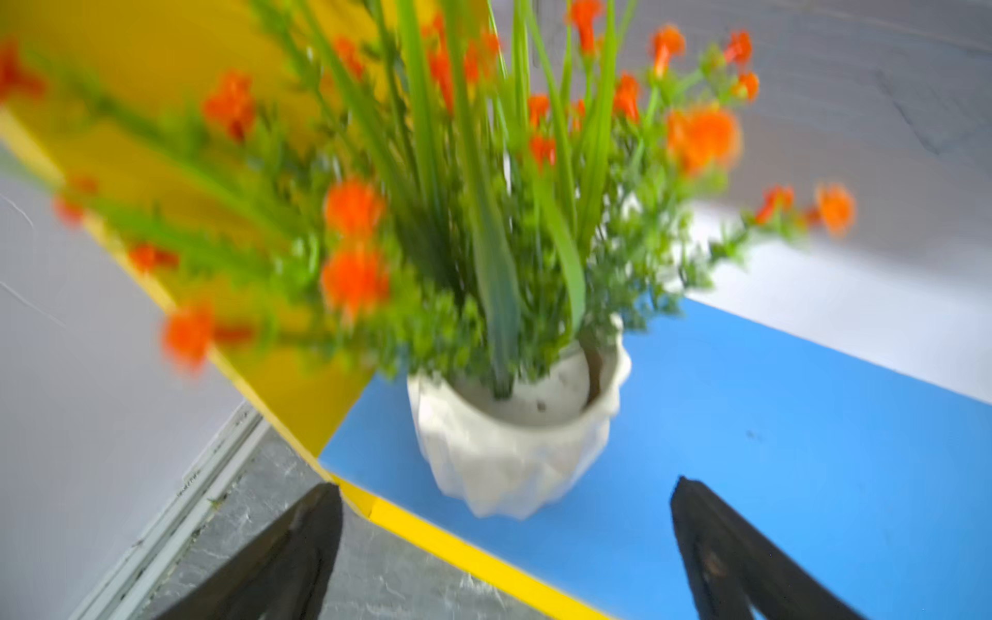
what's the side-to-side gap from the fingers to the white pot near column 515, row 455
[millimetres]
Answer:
right 5 millimetres
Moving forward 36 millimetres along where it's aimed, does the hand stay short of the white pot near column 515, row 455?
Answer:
nope
